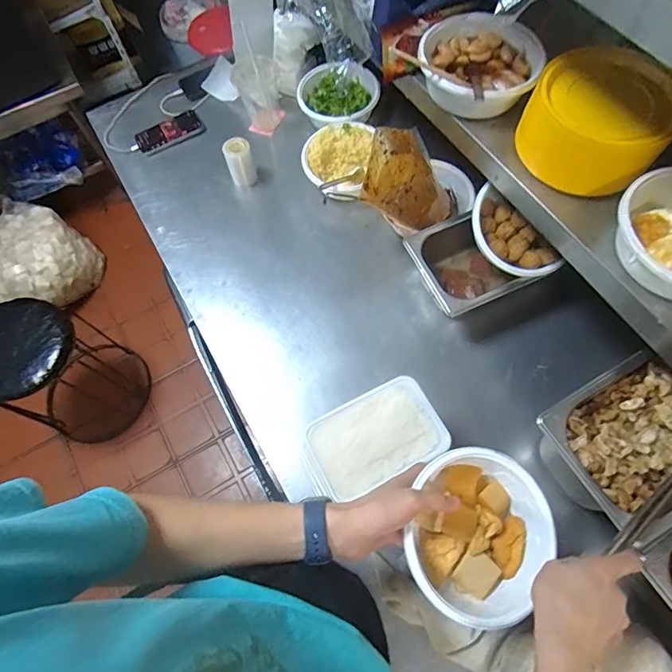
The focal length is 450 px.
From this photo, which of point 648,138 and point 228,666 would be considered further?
point 648,138

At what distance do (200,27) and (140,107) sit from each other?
1.031 metres

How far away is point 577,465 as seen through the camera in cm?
55.0

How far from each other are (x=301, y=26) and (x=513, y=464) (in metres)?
0.942

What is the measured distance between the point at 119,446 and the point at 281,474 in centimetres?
101.7

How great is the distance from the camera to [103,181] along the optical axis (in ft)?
5.733

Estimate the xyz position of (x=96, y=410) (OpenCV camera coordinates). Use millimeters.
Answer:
(-797, 248, 1485)

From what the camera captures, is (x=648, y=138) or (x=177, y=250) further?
(x=177, y=250)

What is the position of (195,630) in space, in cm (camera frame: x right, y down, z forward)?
(-9.1, 19.1, 29.0)

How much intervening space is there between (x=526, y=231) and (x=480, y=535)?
457 mm

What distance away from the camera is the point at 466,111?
0.620 metres

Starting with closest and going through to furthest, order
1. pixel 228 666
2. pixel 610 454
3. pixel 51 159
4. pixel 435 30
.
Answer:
1. pixel 228 666
2. pixel 610 454
3. pixel 435 30
4. pixel 51 159

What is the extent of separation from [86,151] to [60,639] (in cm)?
182.8

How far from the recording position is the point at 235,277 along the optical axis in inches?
32.39

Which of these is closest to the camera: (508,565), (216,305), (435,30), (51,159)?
(508,565)

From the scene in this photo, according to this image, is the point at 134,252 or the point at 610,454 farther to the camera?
the point at 134,252

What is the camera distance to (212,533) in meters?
0.416

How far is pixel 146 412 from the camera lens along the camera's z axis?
1.539m

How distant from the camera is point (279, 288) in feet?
2.637

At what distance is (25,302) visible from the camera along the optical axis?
1194mm

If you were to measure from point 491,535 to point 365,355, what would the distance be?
0.344 m

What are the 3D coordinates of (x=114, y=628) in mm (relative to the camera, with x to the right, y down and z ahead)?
(-125, 165, 252)

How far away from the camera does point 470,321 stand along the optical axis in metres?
0.790
